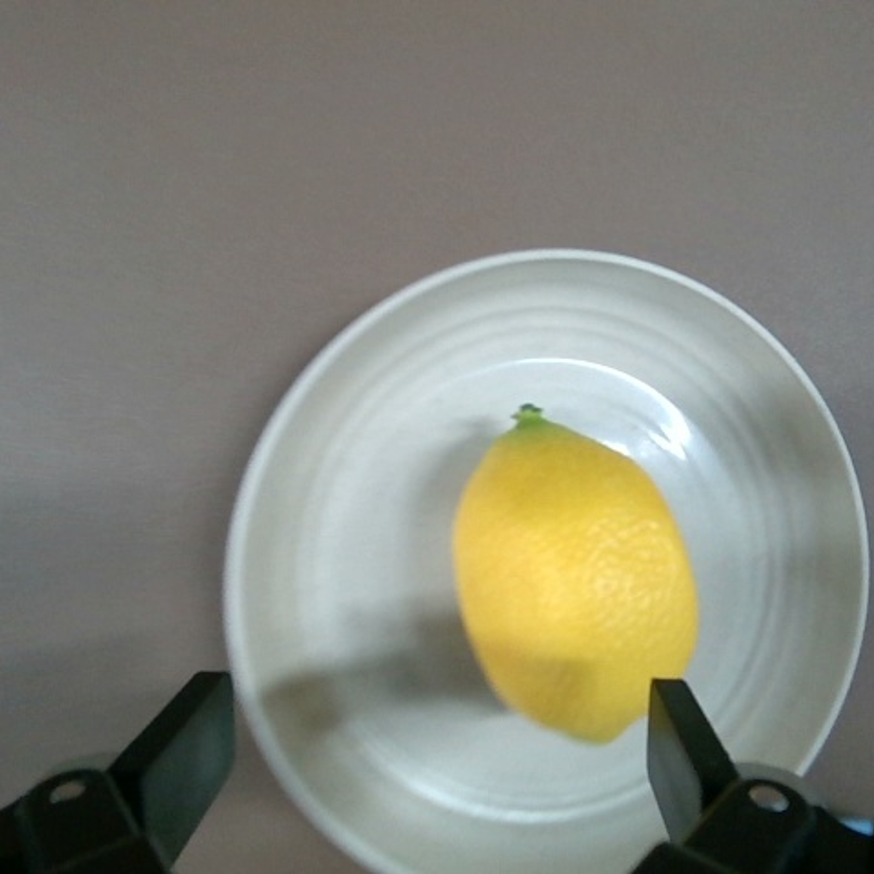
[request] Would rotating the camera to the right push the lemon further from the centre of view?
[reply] No.
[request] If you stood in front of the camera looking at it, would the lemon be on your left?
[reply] Yes.
